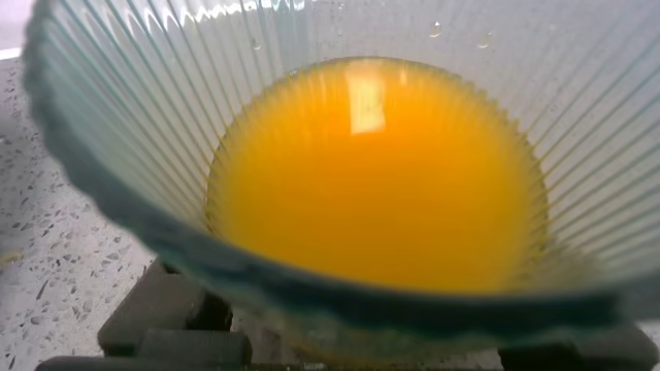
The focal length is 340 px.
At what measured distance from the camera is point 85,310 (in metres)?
0.12

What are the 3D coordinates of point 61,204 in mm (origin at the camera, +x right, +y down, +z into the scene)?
(-120, 7, 149)

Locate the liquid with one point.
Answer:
(376,176)

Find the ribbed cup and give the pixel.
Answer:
[125,123]

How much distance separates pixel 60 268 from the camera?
133 mm

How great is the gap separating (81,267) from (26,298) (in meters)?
0.02

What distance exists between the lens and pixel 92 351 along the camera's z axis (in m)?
0.12

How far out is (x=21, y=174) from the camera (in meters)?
0.16

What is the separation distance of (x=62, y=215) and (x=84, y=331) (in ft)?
0.18

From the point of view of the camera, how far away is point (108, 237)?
140 millimetres

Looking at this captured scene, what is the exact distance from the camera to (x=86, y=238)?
140 millimetres

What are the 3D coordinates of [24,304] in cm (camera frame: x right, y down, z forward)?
(-11.5, 4.4, 12.5)

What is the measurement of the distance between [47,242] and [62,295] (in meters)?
0.03

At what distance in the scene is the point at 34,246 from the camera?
138 millimetres

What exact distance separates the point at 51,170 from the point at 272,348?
13.8cm

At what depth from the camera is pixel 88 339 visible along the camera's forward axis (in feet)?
0.39
